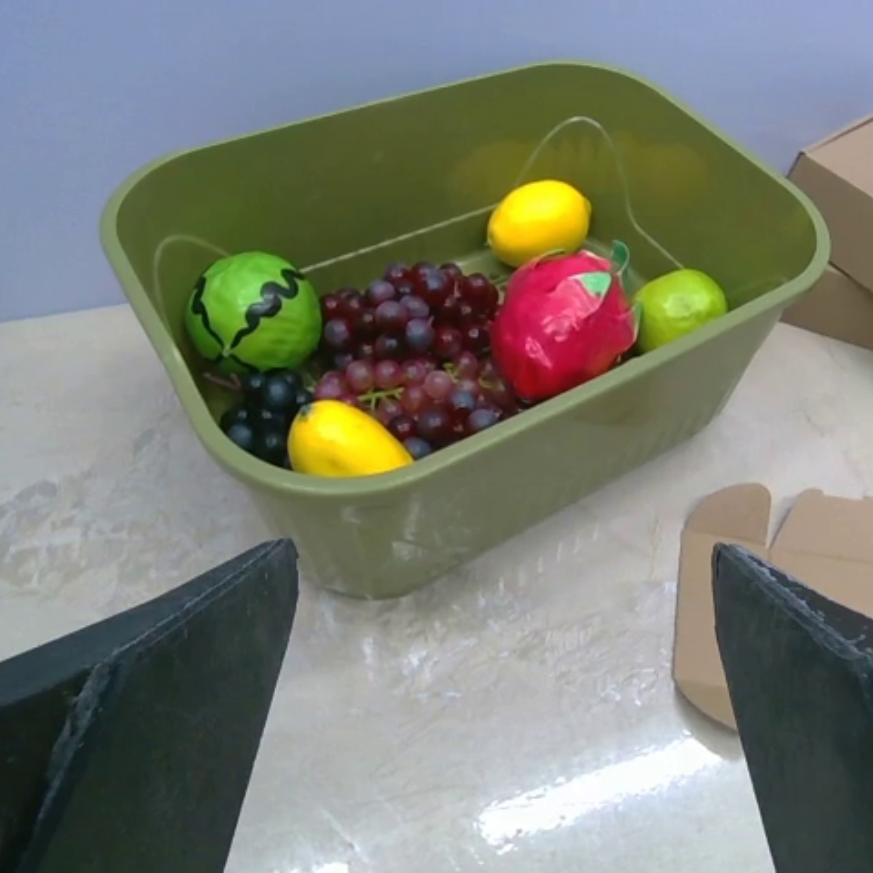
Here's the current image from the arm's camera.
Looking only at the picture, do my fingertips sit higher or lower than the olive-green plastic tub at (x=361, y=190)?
In the picture, the fingertips appear lower than the olive-green plastic tub at (x=361, y=190).
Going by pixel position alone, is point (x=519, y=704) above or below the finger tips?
Point (x=519, y=704) appears below the finger tips in the photo.
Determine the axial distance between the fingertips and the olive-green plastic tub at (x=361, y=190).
Still 38.4 centimetres.
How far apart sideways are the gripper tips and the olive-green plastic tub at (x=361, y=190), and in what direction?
Maybe 11.6 centimetres to the left.
